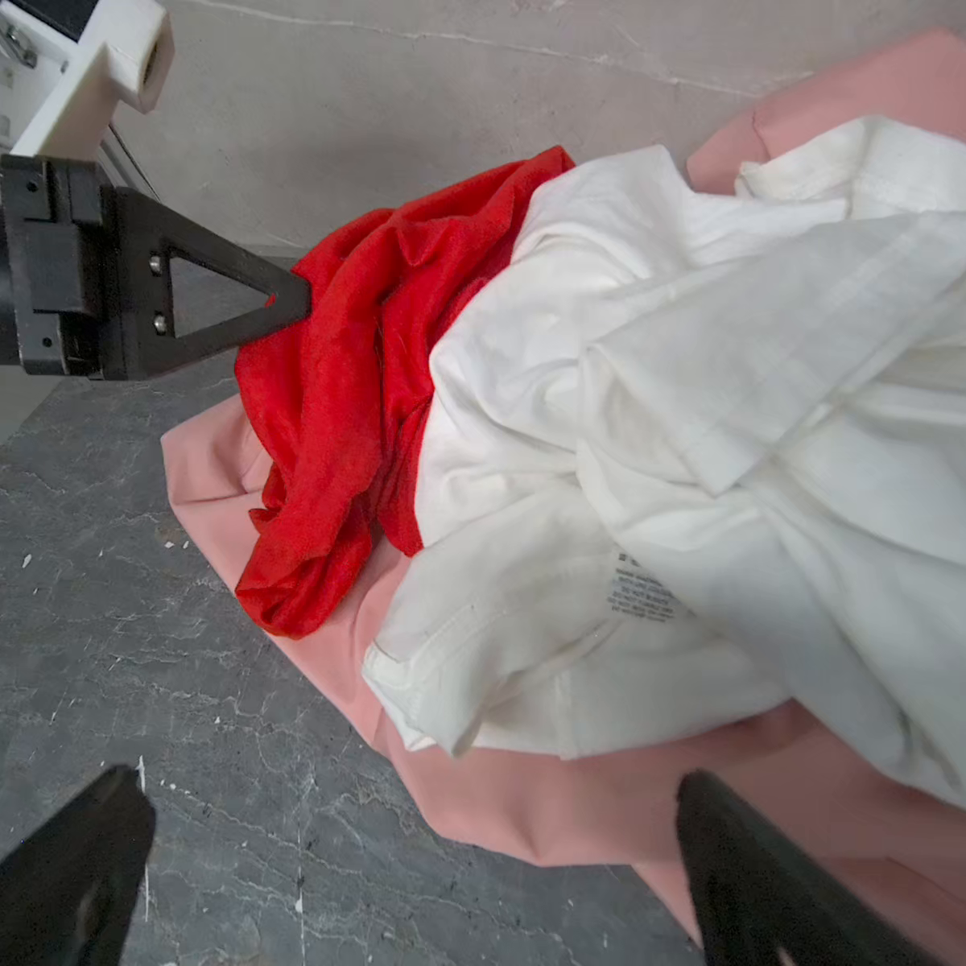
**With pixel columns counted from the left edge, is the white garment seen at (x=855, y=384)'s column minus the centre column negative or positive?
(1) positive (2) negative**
(1) positive

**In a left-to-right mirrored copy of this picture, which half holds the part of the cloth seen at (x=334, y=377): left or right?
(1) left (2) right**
(2) right

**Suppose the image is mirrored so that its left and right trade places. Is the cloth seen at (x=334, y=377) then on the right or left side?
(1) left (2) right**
(2) right

